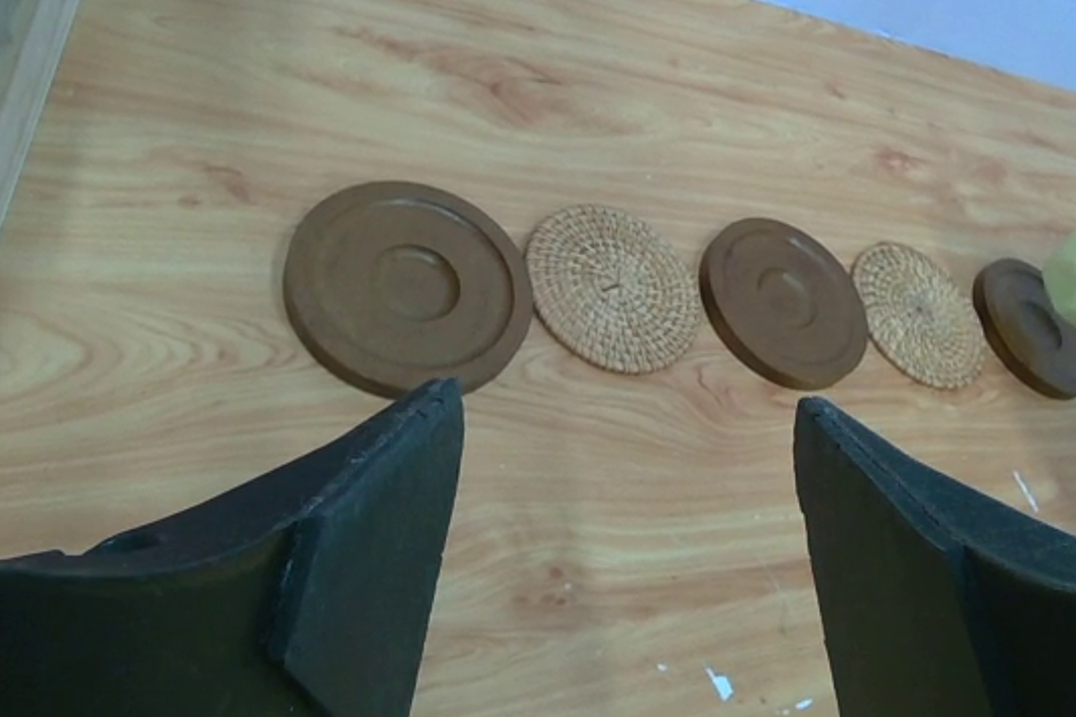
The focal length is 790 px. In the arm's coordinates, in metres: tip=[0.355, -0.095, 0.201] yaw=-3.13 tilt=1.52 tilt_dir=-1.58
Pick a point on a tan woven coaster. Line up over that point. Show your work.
Tan woven coaster: pixel (614, 293)
Spot straight below the gripper: (415, 637)
Error right in the picture ≈ 0.068 m
Error up in the picture ≈ 0.175 m
Picture right, in the arm's axes = (cos(yaw), sin(yaw)) = (cos(-3.13), sin(-3.13)) = (-1.000, -0.012)
Picture up, in the arm's axes = (-sin(yaw), cos(yaw)) = (0.012, -1.000)
Move = error right × picture right + error up × picture up = 0.068 × (-1.000, -0.012) + 0.175 × (0.012, -1.000) = (-0.066, -0.176) m
New position = tip + move = (0.355, -0.095) + (-0.066, -0.176) = (0.289, -0.271) m
Length of the move = √((-0.066)² + (-0.176)²) = 0.188 m
Already lined up (within 0.02 m)? 0.188 ≥ 0.02, so no
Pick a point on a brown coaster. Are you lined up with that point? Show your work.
Brown coaster: pixel (408, 291)
Spot straight below the gripper: (415, 637)
Error right in the picture ≈ -0.031 m
Error up in the picture ≈ 0.140 m
Picture right, in the arm's axes = (cos(yaw), sin(yaw)) = (cos(-3.13), sin(-3.13)) = (-1.000, -0.012)
Picture up, in the arm's axes = (-sin(yaw), cos(yaw)) = (0.012, -1.000)
Move = error right × picture right + error up × picture up = -0.031 × (-1.000, -0.012) + 0.140 × (0.012, -1.000) = (0.033, -0.140) m
New position = tip + move = (0.355, -0.095) + (0.033, -0.140) = (0.388, -0.235) m
Length of the move = √(0.033² + (-0.140)²) = 0.144 m
Lined up (within 0.02 m)? 0.144 ≥ 0.02, so no
